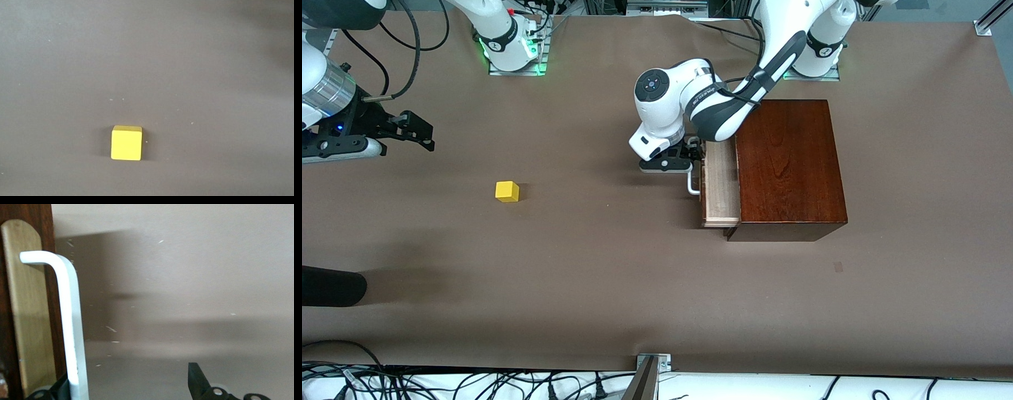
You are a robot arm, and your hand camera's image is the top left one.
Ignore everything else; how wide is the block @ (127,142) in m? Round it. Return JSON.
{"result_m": 0.05}

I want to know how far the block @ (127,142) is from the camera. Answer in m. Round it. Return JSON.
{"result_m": 0.51}

